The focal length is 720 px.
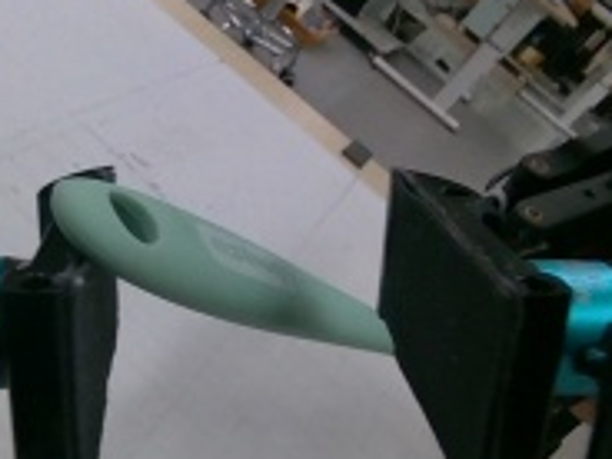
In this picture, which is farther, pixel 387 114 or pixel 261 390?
pixel 387 114

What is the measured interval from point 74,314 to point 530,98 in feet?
15.62

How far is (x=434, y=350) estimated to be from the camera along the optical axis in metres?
0.10

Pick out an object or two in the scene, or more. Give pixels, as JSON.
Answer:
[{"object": "utensil", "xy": [211, 271]}]

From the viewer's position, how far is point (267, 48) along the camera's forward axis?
2.46m

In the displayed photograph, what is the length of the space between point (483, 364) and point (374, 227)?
391 mm

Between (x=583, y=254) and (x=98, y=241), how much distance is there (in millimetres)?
169

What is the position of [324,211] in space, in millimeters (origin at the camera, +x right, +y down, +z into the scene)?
(9, -11, 447)

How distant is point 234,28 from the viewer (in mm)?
2389

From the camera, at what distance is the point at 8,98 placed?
31.6 centimetres

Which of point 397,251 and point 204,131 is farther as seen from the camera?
point 204,131

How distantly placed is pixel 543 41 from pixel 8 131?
4.67m

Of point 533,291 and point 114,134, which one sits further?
point 114,134

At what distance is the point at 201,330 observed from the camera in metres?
0.29

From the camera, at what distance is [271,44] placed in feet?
8.07

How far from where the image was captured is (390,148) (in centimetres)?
279.8

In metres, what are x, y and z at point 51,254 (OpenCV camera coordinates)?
(-0.030, 0.003, 0.081)

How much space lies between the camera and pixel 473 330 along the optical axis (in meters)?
0.09
